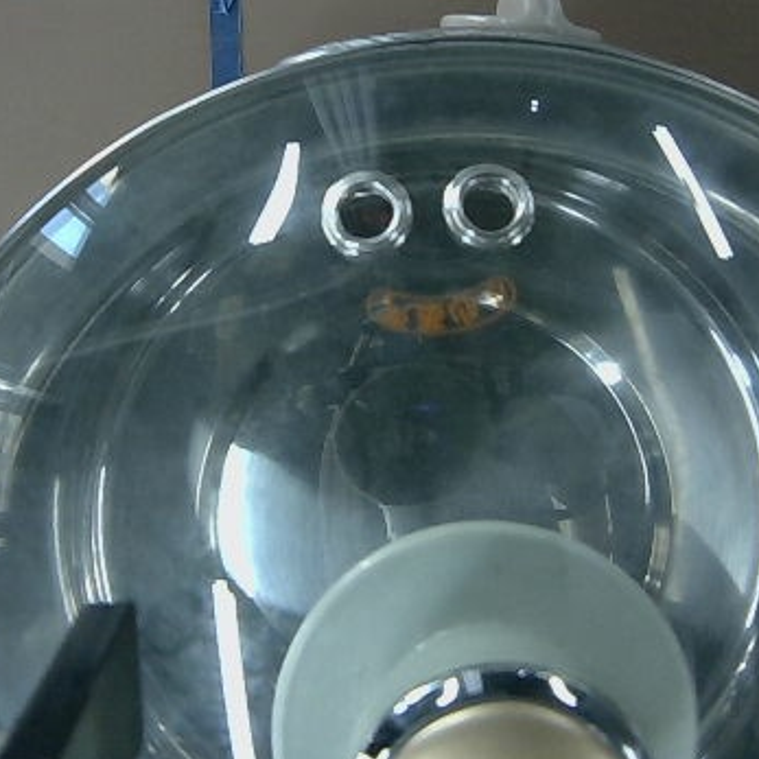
[request] From where this photo was taken, how far away is the lid? Round it.
[reply] 29 centimetres
